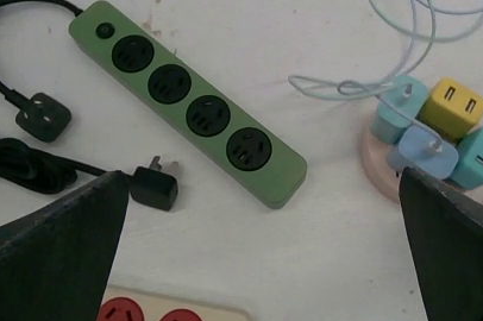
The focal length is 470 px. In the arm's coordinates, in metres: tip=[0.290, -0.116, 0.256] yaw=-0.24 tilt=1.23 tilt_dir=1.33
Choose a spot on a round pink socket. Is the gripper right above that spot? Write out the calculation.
Round pink socket: pixel (376, 162)
Going straight down, the gripper lands at: (272, 243)
Offset right in the image ≈ 0.086 m
Offset up in the image ≈ 0.063 m
Image right, in the arm's axes = (cos(yaw), sin(yaw)) = (cos(-0.24), sin(-0.24)) = (0.971, -0.238)
Image up, in the arm's axes = (-sin(yaw), cos(yaw)) = (0.238, 0.971)
Move = offset right × image right + offset up × image up = 0.086 × (0.971, -0.238) + 0.063 × (0.238, 0.971) = (0.098, 0.041) m
Goal = tip + move = (0.290, -0.116) + (0.098, 0.041) = (0.388, -0.075) m
Distance to move = √(0.098² + 0.041²) = 0.106 m
Lined up (within 0.02 m)? 0.106 ≥ 0.02, so no
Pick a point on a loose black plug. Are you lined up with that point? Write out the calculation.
Loose black plug: pixel (155, 184)
Going straight down, the gripper lands at: (272, 243)
Offset right in the image ≈ -0.091 m
Offset up in the image ≈ 0.040 m
Image right, in the arm's axes = (cos(yaw), sin(yaw)) = (cos(-0.24), sin(-0.24)) = (0.971, -0.238)
Image up, in the arm's axes = (-sin(yaw), cos(yaw)) = (0.238, 0.971)
Move = offset right × image right + offset up × image up = -0.091 × (0.971, -0.238) + 0.040 × (0.238, 0.971) = (-0.079, 0.060) m
Goal = tip + move = (0.290, -0.116) + (-0.079, 0.060) = (0.211, -0.056) m
Distance to move = √((-0.079)² + 0.060²) = 0.099 m
Lined up (within 0.02 m)? 0.099 ≥ 0.02, so no
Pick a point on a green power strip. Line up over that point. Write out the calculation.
Green power strip: pixel (188, 101)
Going straight down, the gripper lands at: (272, 243)
Offset right in the image ≈ -0.071 m
Offset up in the image ≈ 0.111 m
Image right, in the arm's axes = (cos(yaw), sin(yaw)) = (cos(-0.24), sin(-0.24)) = (0.971, -0.238)
Image up, in the arm's axes = (-sin(yaw), cos(yaw)) = (0.238, 0.971)
Move = offset right × image right + offset up × image up = -0.071 × (0.971, -0.238) + 0.111 × (0.238, 0.971) = (-0.043, 0.125) m
Goal = tip + move = (0.290, -0.116) + (-0.043, 0.125) = (0.247, 0.009) m
Distance to move = √((-0.043)² + 0.125²) = 0.132 m
Lined up already (within 0.02 m)? 0.132 ≥ 0.02, so no
